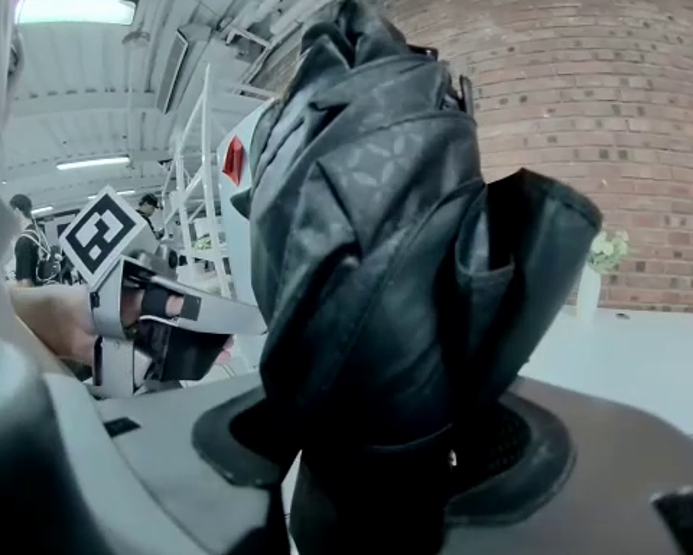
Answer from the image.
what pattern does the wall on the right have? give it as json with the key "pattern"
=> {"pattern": "brick"}
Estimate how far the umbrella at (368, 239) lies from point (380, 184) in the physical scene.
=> 1.7cm
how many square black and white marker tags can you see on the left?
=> there's one square marker tag.
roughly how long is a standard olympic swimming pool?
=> 50 metres
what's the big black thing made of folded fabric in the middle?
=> a folded umbrella
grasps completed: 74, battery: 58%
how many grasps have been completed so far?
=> 74 grasps have been completed.
